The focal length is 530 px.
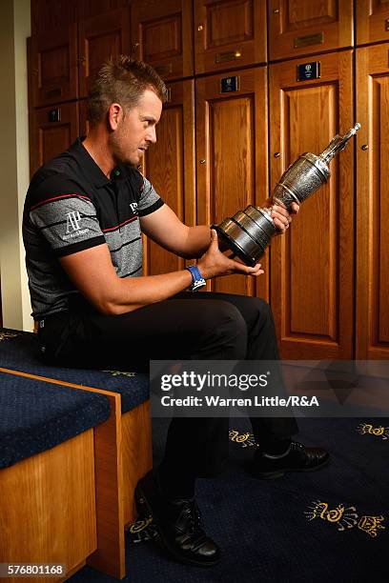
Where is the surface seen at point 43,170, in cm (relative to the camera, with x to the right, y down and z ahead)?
(-41, -33, 143)

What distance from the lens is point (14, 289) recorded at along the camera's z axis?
11.6 feet

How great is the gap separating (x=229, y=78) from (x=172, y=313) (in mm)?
1655

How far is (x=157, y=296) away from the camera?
56.9 inches

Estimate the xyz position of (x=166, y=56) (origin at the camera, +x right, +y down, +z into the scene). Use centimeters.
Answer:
(-15, -122, 278)

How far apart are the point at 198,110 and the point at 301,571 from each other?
216 cm

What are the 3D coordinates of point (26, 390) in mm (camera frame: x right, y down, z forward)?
(-384, 225, 1219)

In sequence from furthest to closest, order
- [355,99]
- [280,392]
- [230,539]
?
[355,99] → [280,392] → [230,539]

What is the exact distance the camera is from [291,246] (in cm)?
252

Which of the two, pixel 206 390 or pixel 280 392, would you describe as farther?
pixel 280 392

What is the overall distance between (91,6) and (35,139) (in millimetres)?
847

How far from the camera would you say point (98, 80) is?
1.56 meters

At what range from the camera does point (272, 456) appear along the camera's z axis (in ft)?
5.57

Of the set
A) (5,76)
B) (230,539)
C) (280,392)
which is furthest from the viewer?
(5,76)

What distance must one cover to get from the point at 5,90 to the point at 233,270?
8.39 feet

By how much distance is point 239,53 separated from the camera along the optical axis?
2.56m

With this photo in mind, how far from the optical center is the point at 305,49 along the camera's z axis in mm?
2389

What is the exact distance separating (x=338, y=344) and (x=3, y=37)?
2.79m

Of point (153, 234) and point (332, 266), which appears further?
point (332, 266)

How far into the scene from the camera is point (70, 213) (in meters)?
1.34

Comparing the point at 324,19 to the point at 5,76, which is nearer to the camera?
the point at 324,19

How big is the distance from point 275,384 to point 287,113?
1.40 m

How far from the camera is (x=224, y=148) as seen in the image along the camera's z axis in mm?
2654
